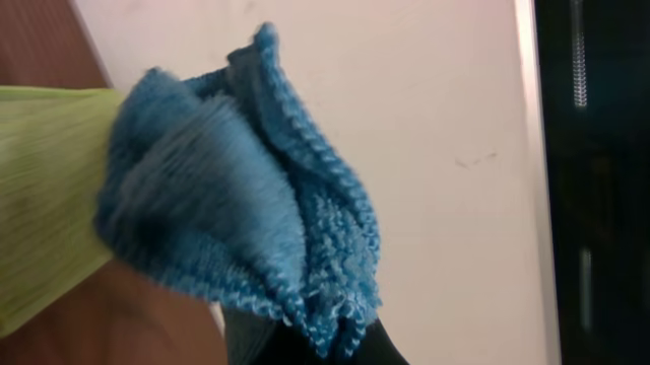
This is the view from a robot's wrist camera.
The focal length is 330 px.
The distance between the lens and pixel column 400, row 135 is 389 millimeters.
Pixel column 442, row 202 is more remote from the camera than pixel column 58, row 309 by 189 millimeters.
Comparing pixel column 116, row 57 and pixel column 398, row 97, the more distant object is pixel column 398, row 97.
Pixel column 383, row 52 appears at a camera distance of 365 millimeters.
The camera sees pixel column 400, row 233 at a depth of 414 millimeters.
